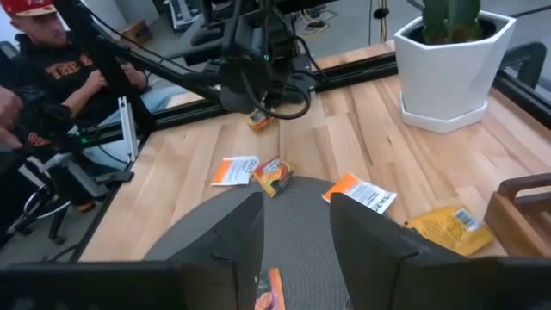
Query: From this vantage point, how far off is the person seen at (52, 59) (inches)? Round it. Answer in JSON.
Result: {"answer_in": 53}
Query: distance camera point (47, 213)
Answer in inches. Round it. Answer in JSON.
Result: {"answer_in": 71}
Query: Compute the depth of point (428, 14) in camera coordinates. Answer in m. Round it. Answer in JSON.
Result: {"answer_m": 0.38}
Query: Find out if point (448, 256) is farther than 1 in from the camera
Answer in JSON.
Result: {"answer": true}
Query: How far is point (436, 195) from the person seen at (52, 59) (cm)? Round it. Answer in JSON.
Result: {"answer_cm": 171}
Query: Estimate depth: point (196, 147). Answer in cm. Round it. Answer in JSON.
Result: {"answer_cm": 60}
